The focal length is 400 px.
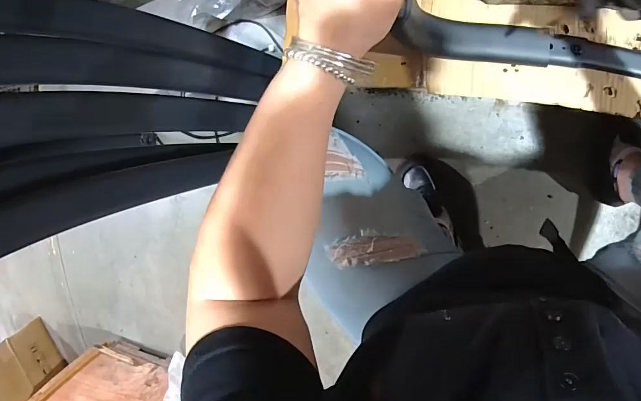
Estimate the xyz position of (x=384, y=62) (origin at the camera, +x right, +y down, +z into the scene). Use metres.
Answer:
(0.068, -0.169, 0.462)

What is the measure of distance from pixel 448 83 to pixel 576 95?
14.9cm

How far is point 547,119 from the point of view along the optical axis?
60.8 cm

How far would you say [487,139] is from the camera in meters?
0.66

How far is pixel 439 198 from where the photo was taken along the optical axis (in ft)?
2.20

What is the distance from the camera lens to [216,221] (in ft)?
0.84

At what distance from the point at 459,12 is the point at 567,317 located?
369 millimetres

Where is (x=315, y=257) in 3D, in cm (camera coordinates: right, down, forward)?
(-0.6, 5.9, 41.3)

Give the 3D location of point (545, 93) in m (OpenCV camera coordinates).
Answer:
(0.242, -0.131, 0.385)

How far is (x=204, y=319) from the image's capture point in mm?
245

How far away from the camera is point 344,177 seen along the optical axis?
41.6cm

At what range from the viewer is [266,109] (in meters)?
0.26

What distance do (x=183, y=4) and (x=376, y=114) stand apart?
56.9 cm

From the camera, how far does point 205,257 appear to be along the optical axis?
258 millimetres

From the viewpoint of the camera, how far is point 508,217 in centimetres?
67.0
